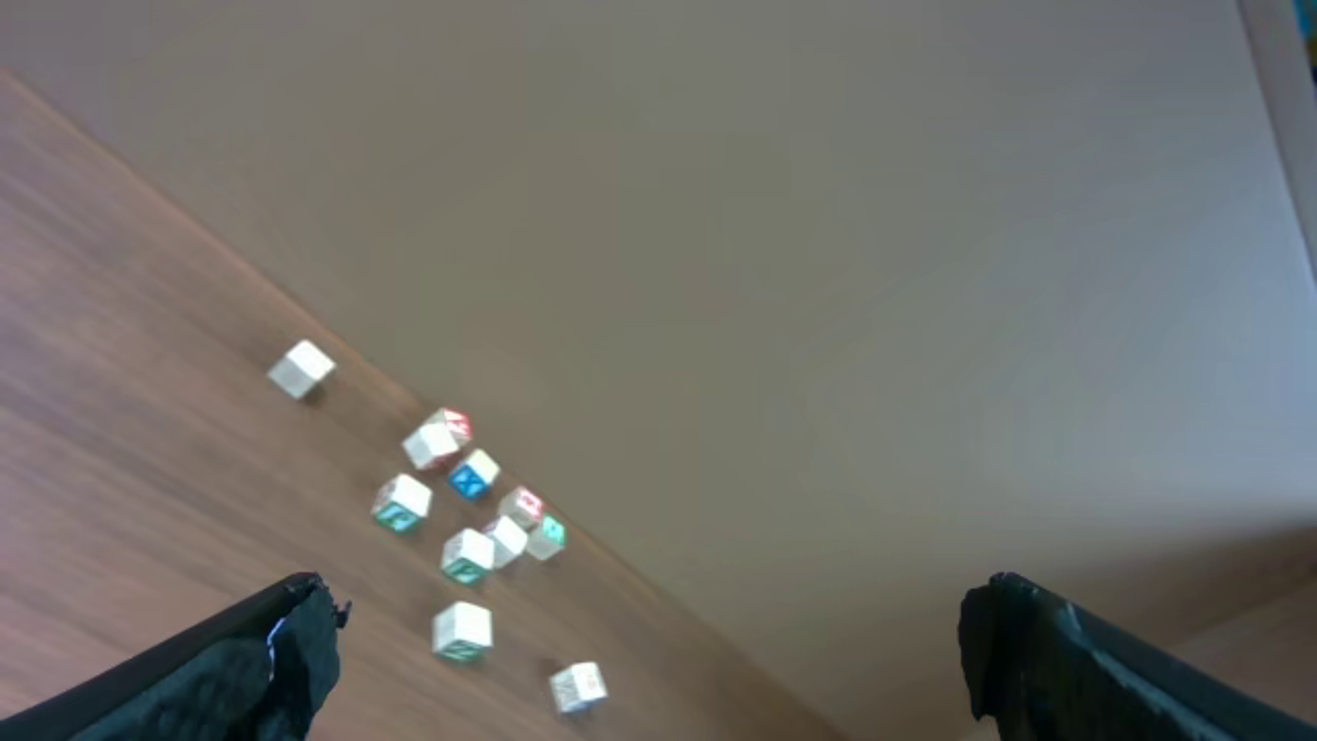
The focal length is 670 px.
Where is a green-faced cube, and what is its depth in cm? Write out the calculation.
Location: (464, 626)
Edges: (461, 602), (461, 661)
Size in pixels = 661 - 602 = 59 px
True size ≈ 4.5 cm
Distance from the camera = focal length × true size / size in pixels = 670 × 4.5 / 59 = 51.1 cm
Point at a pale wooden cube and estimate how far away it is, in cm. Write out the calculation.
Location: (303, 367)
Edges: (282, 389), (320, 351)
Size in pixels = √((320 - 282)² + (389 - 351)²) = 54 px
True size ≈ 4.2 cm
Distance from the camera = focal length × true size / size in pixels = 670 × 4.2 / 54 = 52.1 cm
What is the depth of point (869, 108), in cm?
53.9
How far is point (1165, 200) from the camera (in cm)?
58.2
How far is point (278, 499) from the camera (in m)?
0.475
